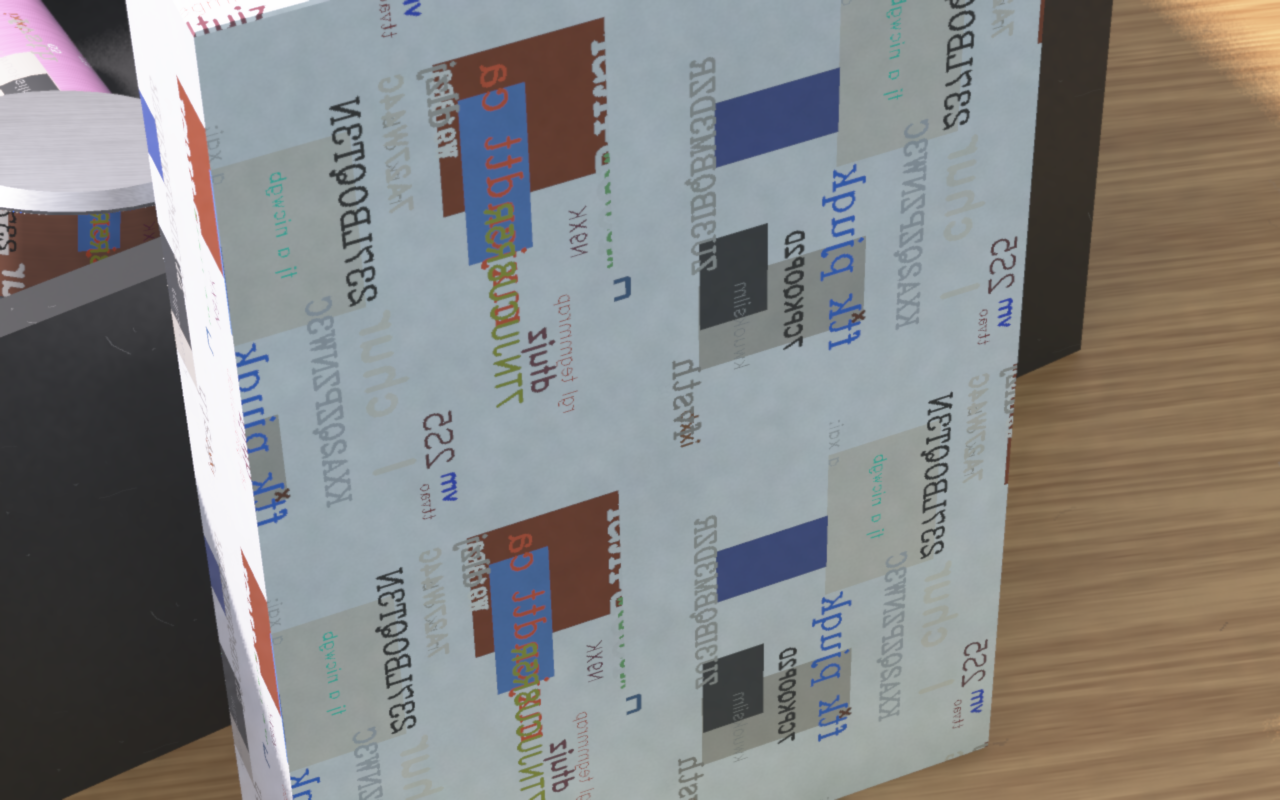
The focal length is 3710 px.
depth of the surface at 558,588
(in cm)
Answer:
Roughly 89.7 cm.
How far is the surface at 558,588 away from the surface at 1114,58? (in cm)
Answer:
Roughly 40.1 cm.
Which sits in front relative to the camera, the surface at 1114,58 or the surface at 225,701?
Answer:
The surface at 225,701.
Find the depth of the surface at 746,612. (in cm)
Answer:
Roughly 93.2 cm.
